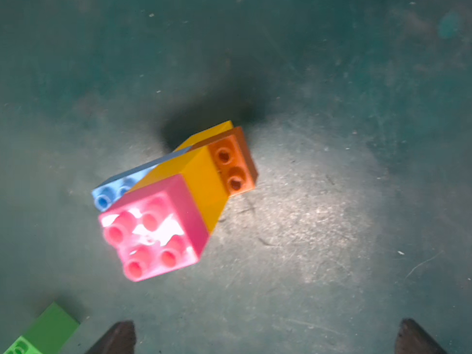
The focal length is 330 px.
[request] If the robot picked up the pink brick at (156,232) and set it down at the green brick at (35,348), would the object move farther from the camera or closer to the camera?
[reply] farther
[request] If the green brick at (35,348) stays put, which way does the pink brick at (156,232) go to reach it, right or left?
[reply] left
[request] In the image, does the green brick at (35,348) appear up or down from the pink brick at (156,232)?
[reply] down
